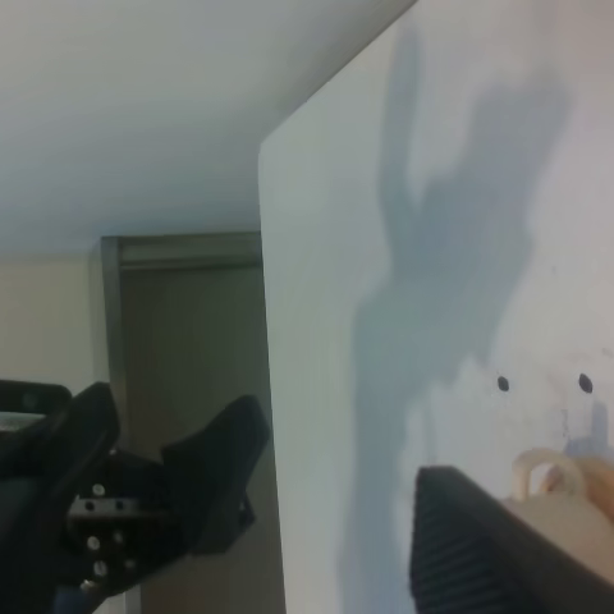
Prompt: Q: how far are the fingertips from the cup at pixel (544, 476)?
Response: 8.6 inches in a straight line.

